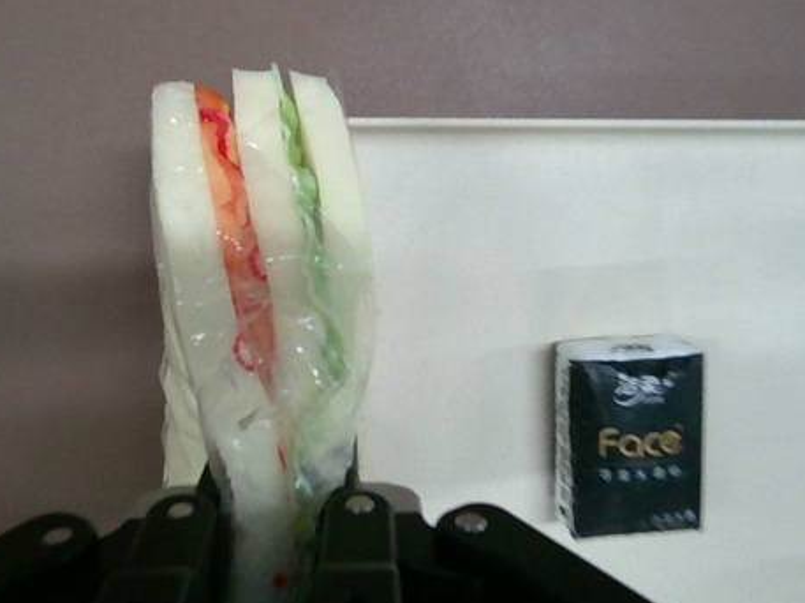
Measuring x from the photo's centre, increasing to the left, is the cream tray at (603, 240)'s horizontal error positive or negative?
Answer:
negative
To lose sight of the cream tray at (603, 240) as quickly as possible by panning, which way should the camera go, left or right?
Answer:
left
